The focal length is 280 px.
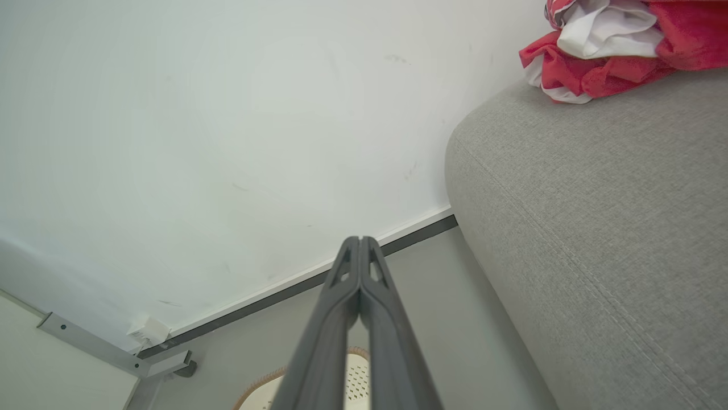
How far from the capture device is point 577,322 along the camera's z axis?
7.88 inches

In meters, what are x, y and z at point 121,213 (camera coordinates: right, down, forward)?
(-0.585, -0.032, 0.659)

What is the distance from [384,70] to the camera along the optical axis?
0.51 m

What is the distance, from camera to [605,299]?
0.18 metres

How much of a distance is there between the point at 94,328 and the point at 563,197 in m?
1.34

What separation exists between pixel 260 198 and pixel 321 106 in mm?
259

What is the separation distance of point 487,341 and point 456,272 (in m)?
0.17

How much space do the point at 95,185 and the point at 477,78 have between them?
2.809 feet

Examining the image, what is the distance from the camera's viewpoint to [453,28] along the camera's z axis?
18.87 inches

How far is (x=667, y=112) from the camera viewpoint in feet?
0.69

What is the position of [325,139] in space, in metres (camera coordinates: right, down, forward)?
(-0.078, -0.182, 0.587)

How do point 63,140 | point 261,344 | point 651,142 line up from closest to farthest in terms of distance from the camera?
point 651,142
point 63,140
point 261,344

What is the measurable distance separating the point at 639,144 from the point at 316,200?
1.869 ft

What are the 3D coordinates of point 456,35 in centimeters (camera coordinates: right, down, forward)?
(16.7, -33.9, 48.6)

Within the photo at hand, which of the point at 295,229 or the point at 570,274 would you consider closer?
the point at 570,274

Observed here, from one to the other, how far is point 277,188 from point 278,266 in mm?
255

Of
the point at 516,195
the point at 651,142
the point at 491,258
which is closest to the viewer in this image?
the point at 651,142

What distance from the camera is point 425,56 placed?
0.50 m

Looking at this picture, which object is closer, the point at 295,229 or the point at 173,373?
the point at 295,229

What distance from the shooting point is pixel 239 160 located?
0.60 m

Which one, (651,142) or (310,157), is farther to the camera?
(310,157)

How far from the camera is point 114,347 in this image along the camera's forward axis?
76.2 cm

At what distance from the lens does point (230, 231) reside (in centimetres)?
71.3
